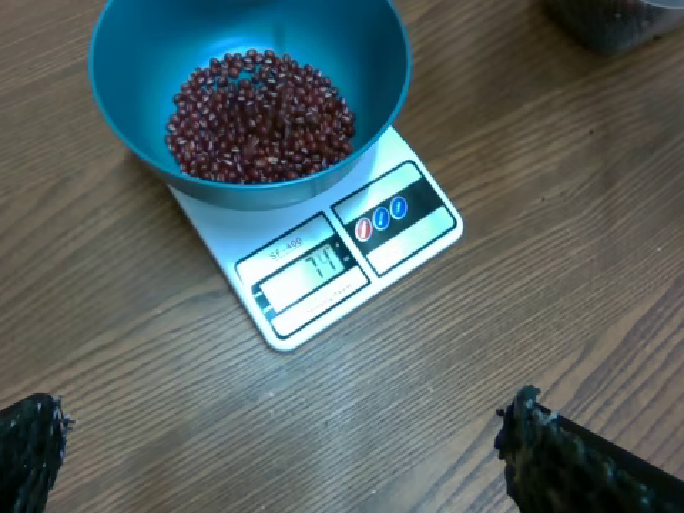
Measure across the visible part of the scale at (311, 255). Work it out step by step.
True span: about 15.2 cm
Opposite edges: (225, 274), (415, 154)
Span in pixels = sqrt((415 - 225)^2 + (274 - 154)^2) = 225 px
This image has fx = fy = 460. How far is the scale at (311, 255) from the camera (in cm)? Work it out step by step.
Depth = focal length * true span / span in pixels = 460 * 15.2 / 225 = 31.1 cm
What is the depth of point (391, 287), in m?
0.307
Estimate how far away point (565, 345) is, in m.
0.297
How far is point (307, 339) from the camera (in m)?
0.282
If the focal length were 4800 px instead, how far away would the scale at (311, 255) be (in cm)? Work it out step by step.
Depth = focal length * true span / span in pixels = 4800 * 15.2 / 225 = 324.3 cm
